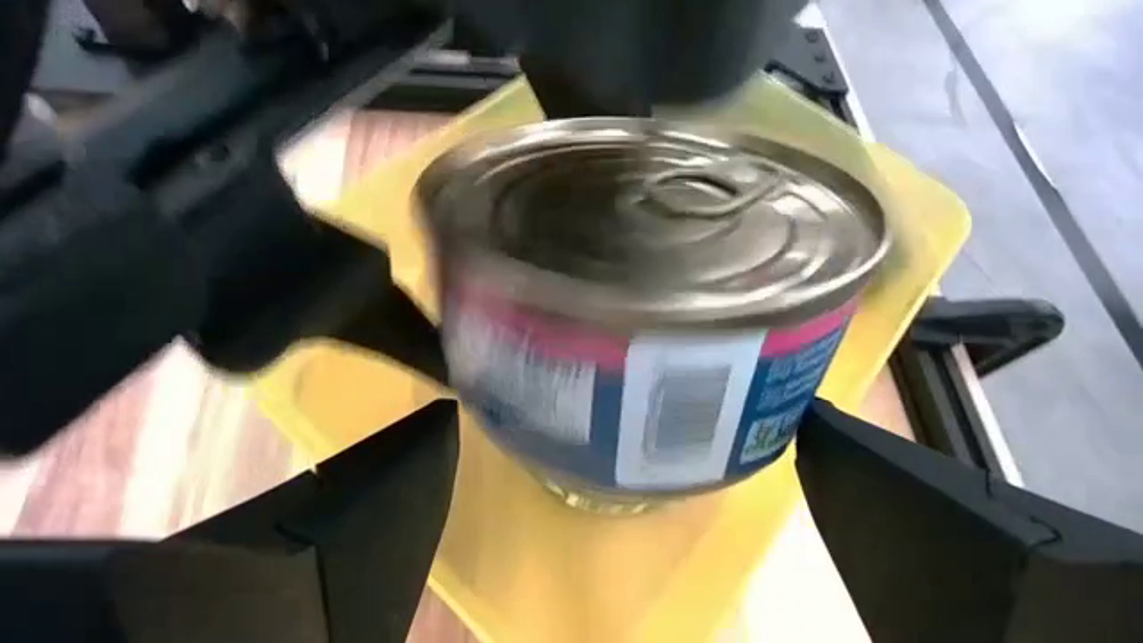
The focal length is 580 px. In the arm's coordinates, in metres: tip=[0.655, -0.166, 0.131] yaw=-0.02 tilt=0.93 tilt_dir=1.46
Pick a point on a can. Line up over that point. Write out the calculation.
Can: pixel (665, 367)
Going straight down, the gripper lands at: (630, 423)
Error right in the picture ≈ -0.002 m
Error up in the picture ≈ -0.005 m, after correcting for the viewing angle (in raw pixels, the point is above the landing spot)
Picture right, in the arm's axes = (cos(yaw), sin(yaw)) = (cos(-0.02), sin(-0.02)) = (1.000, -0.020)
Picture up, in the arm's axes = (-sin(yaw), cos(yaw)) = (0.020, 1.000)
Move = error right × picture right + error up × picture up = -0.002 × (1.000, -0.020) + (-0.005) × (0.020, 1.000) = (-0.002, -0.005) m
Target = tip + move = (0.655, -0.166) + (-0.002, -0.005) = (0.653, -0.171) m
Length of the move = √((-0.002)² + (-0.005)²) = 0.005 m
Lined up already (within 0.02 m)? 0.005 < 0.02, so yes
